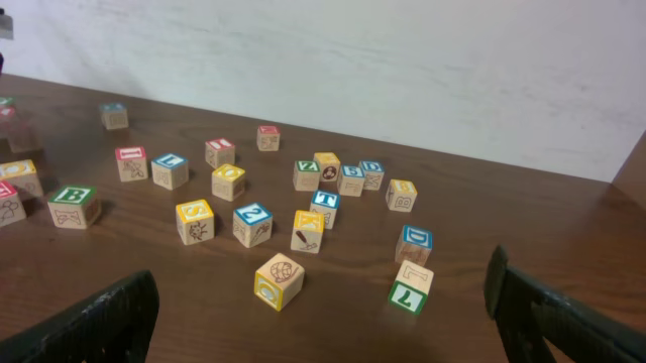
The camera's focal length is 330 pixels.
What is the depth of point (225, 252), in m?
0.324
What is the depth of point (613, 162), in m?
0.620
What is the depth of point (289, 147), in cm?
54.0
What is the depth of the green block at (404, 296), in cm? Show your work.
Real size ≈ 3.0 cm
Endpoints: (390, 290), (422, 305)
Size in the image = √((422 − 390)² + (305 − 290)²) = 35 px
Distance = focal length × real size / size in the image = 330 × 3.0 / 35 = 28.3 cm
